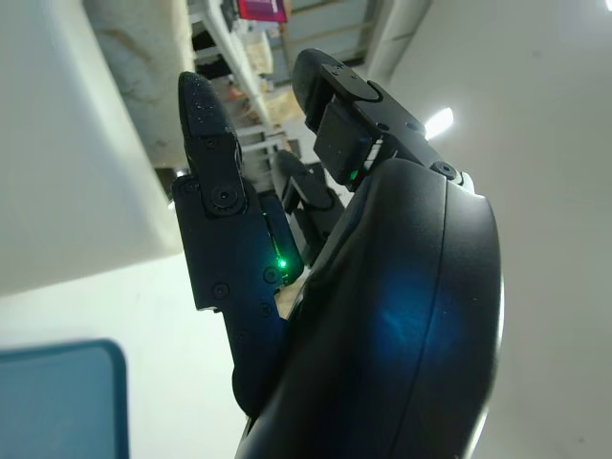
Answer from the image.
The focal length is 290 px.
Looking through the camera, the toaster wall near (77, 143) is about 11 centimetres away.
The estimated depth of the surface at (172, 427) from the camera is 35 centimetres.
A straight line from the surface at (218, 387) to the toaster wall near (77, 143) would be 50 centimetres long.
